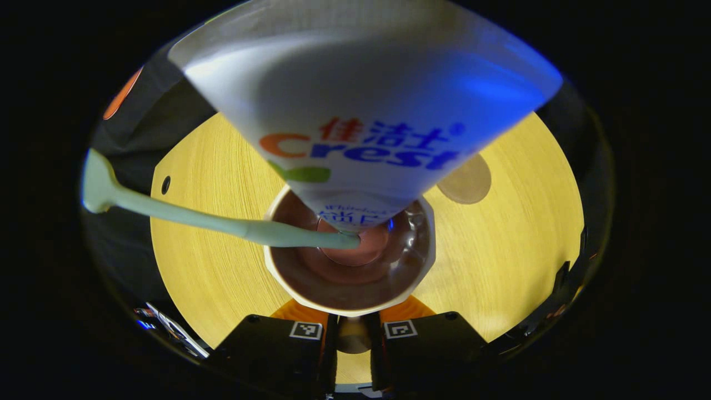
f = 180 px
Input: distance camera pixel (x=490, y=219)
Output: Estimated at 25.0 cm.
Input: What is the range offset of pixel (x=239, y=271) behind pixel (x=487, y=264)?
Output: 4.1 cm.
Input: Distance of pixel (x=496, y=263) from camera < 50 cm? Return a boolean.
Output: true
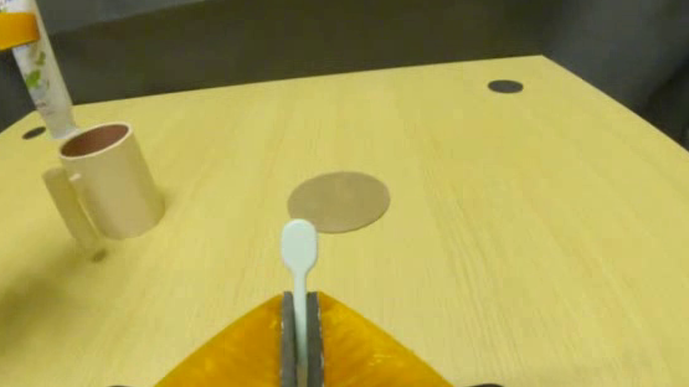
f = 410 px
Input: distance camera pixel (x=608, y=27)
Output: Estimated at 55.4 cm.
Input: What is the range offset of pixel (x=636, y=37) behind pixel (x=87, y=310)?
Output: 30.9 cm.
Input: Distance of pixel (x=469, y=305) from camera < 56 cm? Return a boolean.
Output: true
